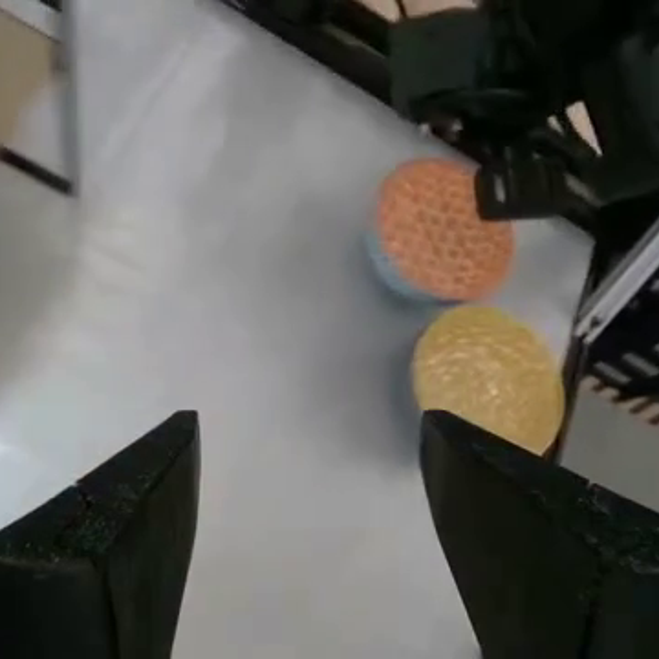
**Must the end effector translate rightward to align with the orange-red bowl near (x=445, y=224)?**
Yes

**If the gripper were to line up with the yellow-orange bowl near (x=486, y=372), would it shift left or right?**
My answer: right.

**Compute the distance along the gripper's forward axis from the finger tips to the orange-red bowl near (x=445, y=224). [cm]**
Around 36 cm forward.

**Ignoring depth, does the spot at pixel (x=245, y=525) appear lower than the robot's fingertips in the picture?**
Yes.

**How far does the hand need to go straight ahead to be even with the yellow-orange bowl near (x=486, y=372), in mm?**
307 mm forward.

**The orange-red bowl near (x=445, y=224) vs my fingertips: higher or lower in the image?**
The orange-red bowl near (x=445, y=224) is higher in the image.

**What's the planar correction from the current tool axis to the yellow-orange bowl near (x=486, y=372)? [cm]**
Move 16 cm right and 12 cm down.

